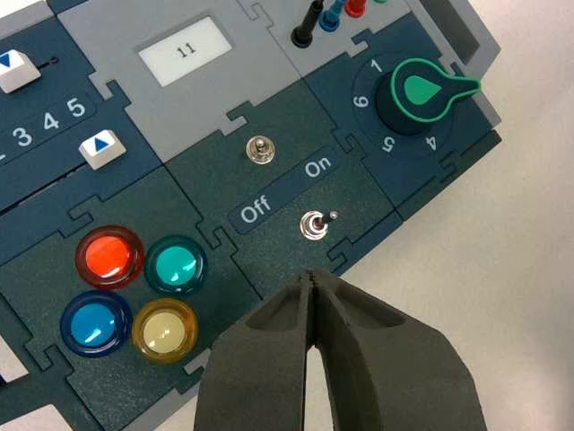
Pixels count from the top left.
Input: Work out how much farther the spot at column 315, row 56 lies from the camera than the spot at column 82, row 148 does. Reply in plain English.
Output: By about 5.6 cm.
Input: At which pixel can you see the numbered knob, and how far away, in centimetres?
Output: column 421, row 91, 23.9 cm
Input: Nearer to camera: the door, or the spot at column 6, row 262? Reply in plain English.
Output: The camera can't see the door from here.
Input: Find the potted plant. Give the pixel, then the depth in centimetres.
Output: I'd need a view that shows the potted plant, and this one doesn't.
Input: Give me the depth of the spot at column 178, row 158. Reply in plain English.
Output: The spot at column 178, row 158 sits about 21.8 cm away.
